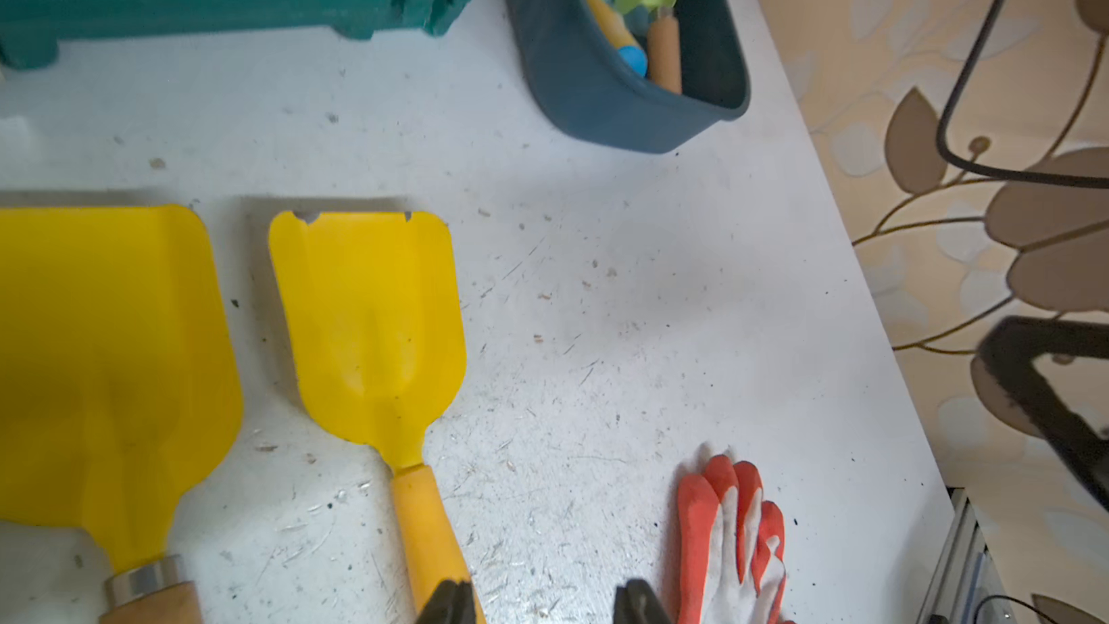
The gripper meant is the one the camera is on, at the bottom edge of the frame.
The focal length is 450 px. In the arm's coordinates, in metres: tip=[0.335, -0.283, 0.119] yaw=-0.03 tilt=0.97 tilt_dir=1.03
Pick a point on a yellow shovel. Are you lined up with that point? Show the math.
Yellow shovel: at (367, 314)
Where the gripper would land if lowered straight down: (387, 563)
Offset right in the image ≈ -0.022 m
Offset up in the image ≈ 0.089 m
Image right, in the arm's axes = (cos(yaw), sin(yaw)) = (cos(-0.03), sin(-0.03)) = (1.000, -0.030)
Image up, in the arm's axes = (-sin(yaw), cos(yaw)) = (0.030, 1.000)
Move = offset right · image right + offset up · image up = -0.022 · (1.000, -0.030) + 0.089 · (0.030, 1.000) = (-0.019, 0.090) m
Goal = tip + move = (0.335, -0.283) + (-0.019, 0.090) = (0.316, -0.193) m
Distance to move = √((-0.019)² + 0.090²) = 0.092 m
Lined up (within 0.02 m)? 0.092 ≥ 0.02, so no
